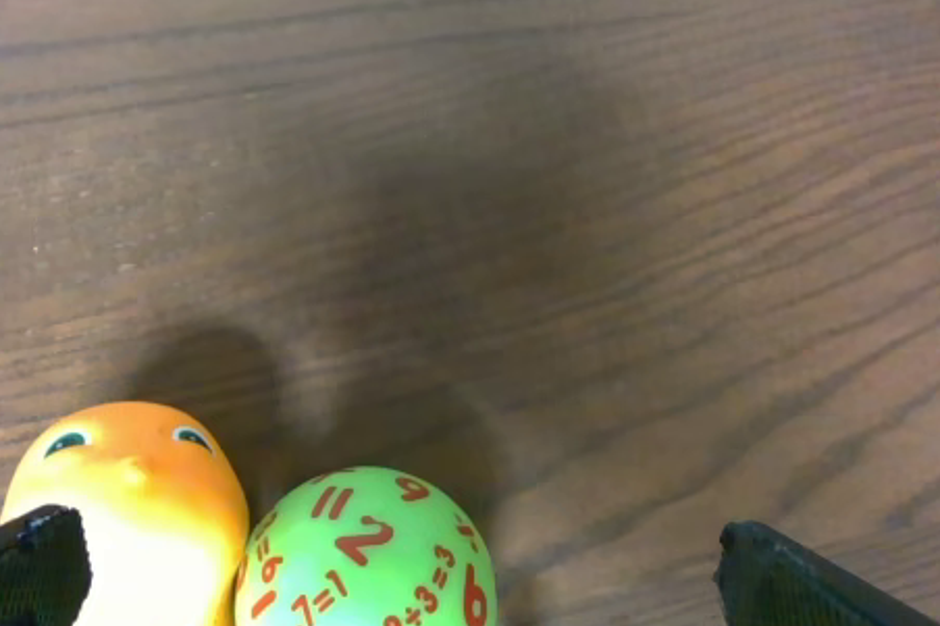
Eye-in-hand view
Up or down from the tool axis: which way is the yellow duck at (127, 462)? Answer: Down
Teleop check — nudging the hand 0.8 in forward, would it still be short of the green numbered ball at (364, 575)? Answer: Yep
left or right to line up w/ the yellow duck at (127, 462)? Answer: Left
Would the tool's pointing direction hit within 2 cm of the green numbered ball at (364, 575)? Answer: Nope
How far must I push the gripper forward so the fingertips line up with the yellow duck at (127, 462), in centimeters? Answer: Approximately 5.6 cm
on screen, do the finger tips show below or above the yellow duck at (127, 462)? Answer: Below
